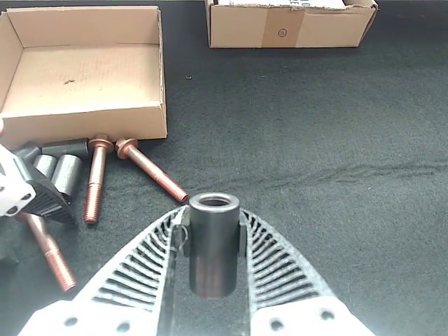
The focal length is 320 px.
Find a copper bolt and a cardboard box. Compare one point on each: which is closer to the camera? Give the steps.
Copper bolt: at (124, 146), depth: about 27.7 cm
Cardboard box: at (236, 26), depth: about 36.3 cm
Depths: 27.7 < 36.3
Answer: copper bolt
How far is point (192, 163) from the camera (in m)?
0.286
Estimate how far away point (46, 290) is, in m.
0.218
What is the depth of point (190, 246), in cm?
12.2
